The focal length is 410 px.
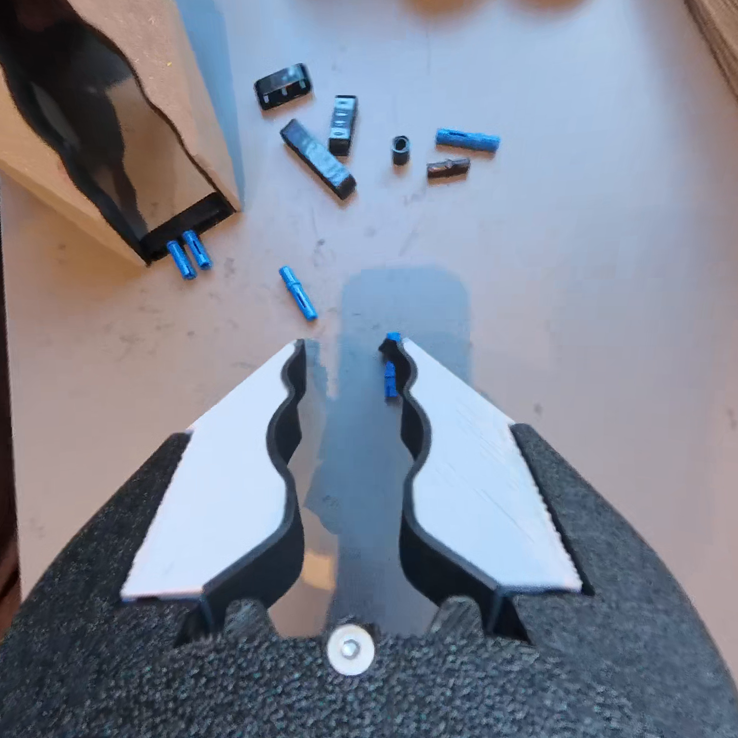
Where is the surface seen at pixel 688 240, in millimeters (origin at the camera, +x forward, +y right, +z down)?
(150, 111, -44)

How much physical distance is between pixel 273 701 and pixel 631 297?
159 mm

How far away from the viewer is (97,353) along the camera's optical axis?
0.170 m

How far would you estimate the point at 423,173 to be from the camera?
166 mm

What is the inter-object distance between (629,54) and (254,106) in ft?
0.483

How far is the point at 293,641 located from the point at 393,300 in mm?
126

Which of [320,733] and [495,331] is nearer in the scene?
[320,733]

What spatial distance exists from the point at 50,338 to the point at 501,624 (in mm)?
201

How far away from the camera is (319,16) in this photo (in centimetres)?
18.2

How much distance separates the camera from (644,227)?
152 mm

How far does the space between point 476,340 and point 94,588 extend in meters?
0.131

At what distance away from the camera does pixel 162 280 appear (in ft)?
0.563

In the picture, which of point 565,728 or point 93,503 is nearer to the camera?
point 565,728

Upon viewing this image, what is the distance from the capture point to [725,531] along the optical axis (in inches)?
5.25

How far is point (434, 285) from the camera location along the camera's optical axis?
158 millimetres

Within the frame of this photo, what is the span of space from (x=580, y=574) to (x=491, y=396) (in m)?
0.088

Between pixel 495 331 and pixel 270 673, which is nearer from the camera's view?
pixel 270 673

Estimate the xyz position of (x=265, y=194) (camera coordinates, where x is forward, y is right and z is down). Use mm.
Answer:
(172, -44, -72)

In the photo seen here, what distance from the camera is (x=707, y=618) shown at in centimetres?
13.0

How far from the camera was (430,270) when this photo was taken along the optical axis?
15.9cm

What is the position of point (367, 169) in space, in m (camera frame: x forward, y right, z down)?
(0.169, -0.001, -0.080)
